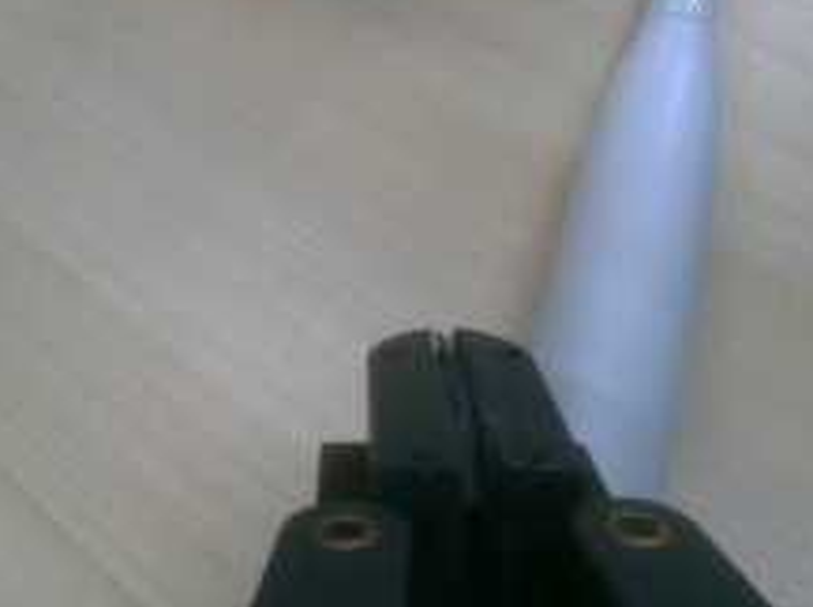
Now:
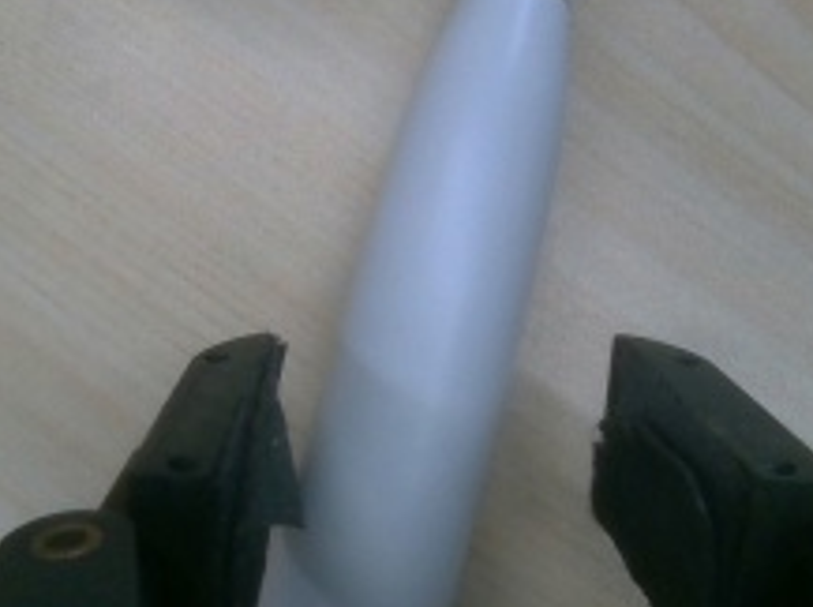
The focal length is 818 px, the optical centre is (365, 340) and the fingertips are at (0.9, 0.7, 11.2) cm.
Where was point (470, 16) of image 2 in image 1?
[640, 56]
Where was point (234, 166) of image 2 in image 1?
[457, 158]
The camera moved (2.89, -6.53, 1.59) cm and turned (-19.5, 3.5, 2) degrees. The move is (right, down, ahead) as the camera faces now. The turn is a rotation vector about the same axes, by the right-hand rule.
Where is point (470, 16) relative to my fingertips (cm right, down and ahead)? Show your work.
Same point in image 1: (640, 56)
Lens distortion: small
With the camera's turn undone = (640, 56) rotated by (19.5, -3.5, -2) degrees = (619, -315)
Parallax in y = -315 - 16 = -331 px
Pixels from centre = -315 - 340 = -655 px
Depth = (focal length · move down - pixels from centre · move ahead) / parallax = (818 · (-6.53) - (-655) · 1.59) / (-331) = (-5341.54 - (-1041.45)) / (-331) = -4300.09 / (-331) = 13.0 cm
Right of the camera = (x - centre x) · depth / focal length = (470 - 365) · 13.0 / 818 = 1.7 cm
Down from the camera = (y - centre y) · depth / focal length = (16 - 340) · 13.0 / 818 = -5.1 cm
From the fingertips = (right, down, depth) - fingertips = (1.7, -5.1, 13.0) - (0.9, 0.7, 11.2) = (0.8, -5.8, 1.8) cm
Would closing now pinch that exact spot? no
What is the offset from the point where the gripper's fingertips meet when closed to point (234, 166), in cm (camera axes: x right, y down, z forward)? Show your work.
Same point in image 1: (457, 158)
Lens distortion: small
With the camera's turn undone = (457, 158) rotated by (19.5, -3.5, -2) degrees = (404, -173)
Parallax in y = -173 - 166 = -339 px
Pixels from centre = -173 - 340 = -513 px
Depth = (focal length · move down - pixels from centre · move ahead) / parallax = (818 · (-6.53) - (-513) · 1.59) / (-339) = (-5341.54 - (-815.67)) / (-339) = -4525.87 / (-339) = 13.4 cm
Right of the camera = (x - centre x) · depth / focal length = (234 - 365) · 13.4 / 818 = -2.1 cm
Down from the camera = (y - centre y) · depth / focal length = (166 - 340) · 13.4 / 818 = -2.9 cm
From the fingertips = (right, down, depth) - fingertips = (-2.1, -2.9, 13.4) - (0.9, 0.7, 11.2) = (-3.0, -3.6, 2.2) cm
Would closing now pinch that exact spot? no
